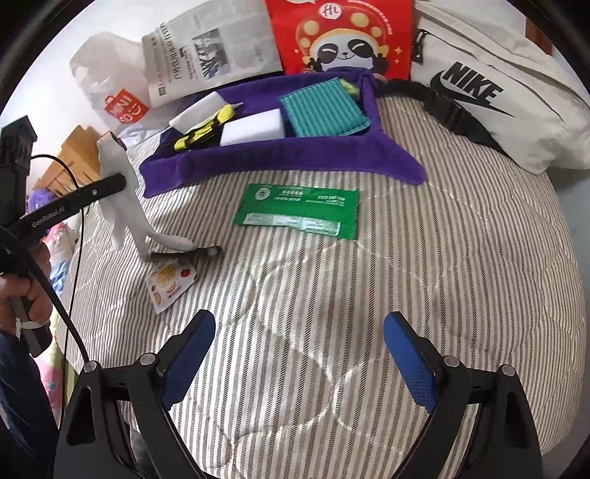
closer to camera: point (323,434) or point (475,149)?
Point (323,434).

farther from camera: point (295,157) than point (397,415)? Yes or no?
Yes.

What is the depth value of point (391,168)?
21.3 centimetres.

